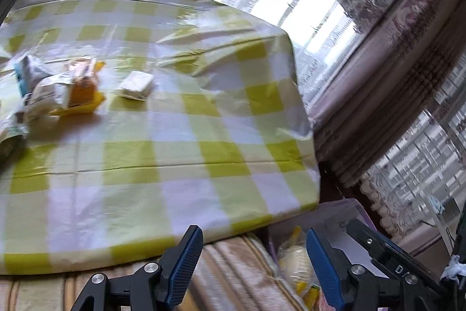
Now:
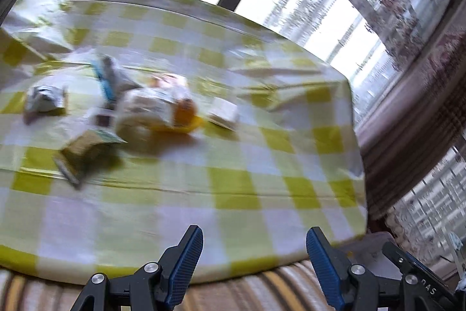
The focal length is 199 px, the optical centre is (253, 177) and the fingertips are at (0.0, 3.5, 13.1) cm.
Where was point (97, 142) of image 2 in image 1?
[5, 138]
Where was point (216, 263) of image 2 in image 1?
[95, 248]
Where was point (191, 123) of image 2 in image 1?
[92, 100]
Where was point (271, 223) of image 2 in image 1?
[170, 197]
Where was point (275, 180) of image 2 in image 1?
[186, 147]
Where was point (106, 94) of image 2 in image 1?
[21, 92]
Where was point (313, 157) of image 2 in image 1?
[246, 119]
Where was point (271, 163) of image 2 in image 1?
[184, 129]
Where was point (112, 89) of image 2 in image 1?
[27, 86]
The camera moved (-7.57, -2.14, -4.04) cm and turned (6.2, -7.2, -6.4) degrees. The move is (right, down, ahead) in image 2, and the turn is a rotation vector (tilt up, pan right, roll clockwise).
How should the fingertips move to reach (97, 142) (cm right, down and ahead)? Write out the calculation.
In image 1: (5, 138)
Lens distortion: too large to triangulate
Estimated depth ≈ 13.9 cm
Right of the camera ≈ -14.4 cm
Down from the camera ≈ -3.2 cm
Offset = (right, down, depth) - fingertips = (-14.4, -3.2, 13.9) - (0.0, 3.5, 13.1) = (-14.4, -6.7, 0.8) cm
Would closing now pinch that exact spot? no
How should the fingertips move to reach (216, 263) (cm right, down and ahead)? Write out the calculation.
In image 1: (95, 248)
Lens distortion: too large to triangulate
Estimated depth ≈ 15.6 cm
Right of the camera ≈ -3.2 cm
Down from the camera ≈ 7.3 cm
Offset = (right, down, depth) - fingertips = (-3.2, 7.3, 15.6) - (0.0, 3.5, 13.1) = (-3.2, 3.8, 2.5) cm
Would closing now pinch that exact spot? no
